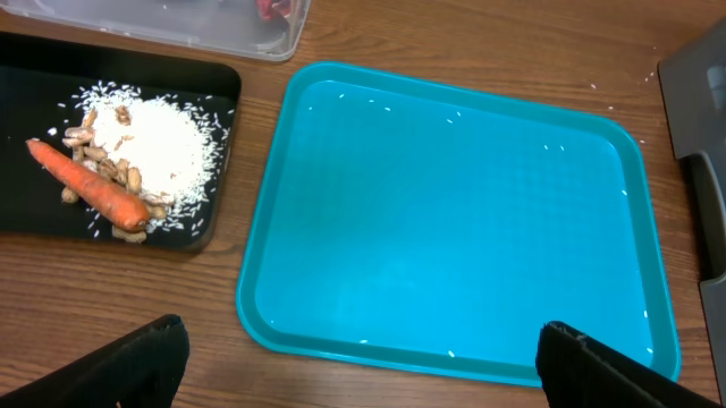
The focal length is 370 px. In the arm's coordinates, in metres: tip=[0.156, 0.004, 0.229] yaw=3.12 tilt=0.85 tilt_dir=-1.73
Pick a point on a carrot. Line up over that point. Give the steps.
Carrot: at (119, 205)
Spot straight below the gripper: (318, 347)
Error right in the image ≈ -0.167 m
Error up in the image ≈ 0.103 m
Image right, in the arm's axes = (cos(yaw), sin(yaw)) = (cos(3.12), sin(3.12)) = (-1.000, 0.022)
Image up, in the arm's axes = (-sin(yaw), cos(yaw)) = (-0.022, -1.000)
Move = error right × image right + error up × image up = -0.167 × (-1.000, 0.022) + 0.103 × (-0.022, -1.000) = (0.165, -0.107) m
New position = tip + move = (0.156, 0.004) + (0.165, -0.107) = (0.321, -0.103) m
Length of the move = √(0.165² + (-0.107)²) = 0.197 m
Lined up before moving (within 0.02 m)? 0.197 ≥ 0.02, so no
